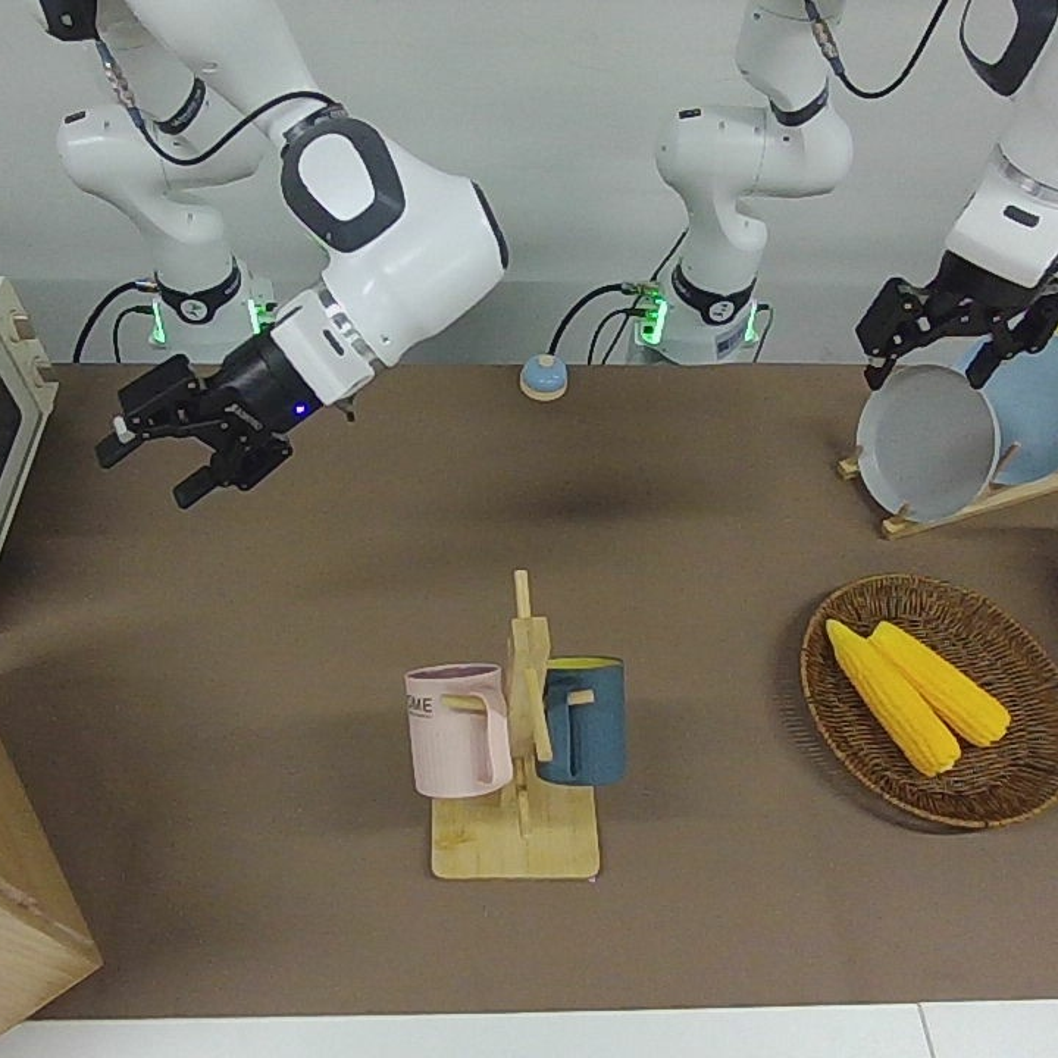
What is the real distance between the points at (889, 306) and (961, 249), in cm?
10.0
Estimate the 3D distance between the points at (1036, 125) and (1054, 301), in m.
0.17
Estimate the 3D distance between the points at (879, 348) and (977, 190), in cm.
14.8
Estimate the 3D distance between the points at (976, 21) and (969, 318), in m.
0.21
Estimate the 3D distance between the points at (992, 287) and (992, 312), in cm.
5.2
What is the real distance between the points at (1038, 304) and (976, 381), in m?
0.08
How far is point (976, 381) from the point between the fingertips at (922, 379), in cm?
4.5
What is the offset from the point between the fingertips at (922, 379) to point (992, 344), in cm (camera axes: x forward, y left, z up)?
-2.7, -4.6, 2.5
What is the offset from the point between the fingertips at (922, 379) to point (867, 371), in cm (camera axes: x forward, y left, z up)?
-1.9, 5.6, 0.4
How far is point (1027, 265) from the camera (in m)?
0.59
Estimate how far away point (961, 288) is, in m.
0.68
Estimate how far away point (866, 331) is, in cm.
74.2
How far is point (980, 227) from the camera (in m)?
0.60
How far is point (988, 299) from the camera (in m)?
0.67
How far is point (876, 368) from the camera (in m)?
0.76
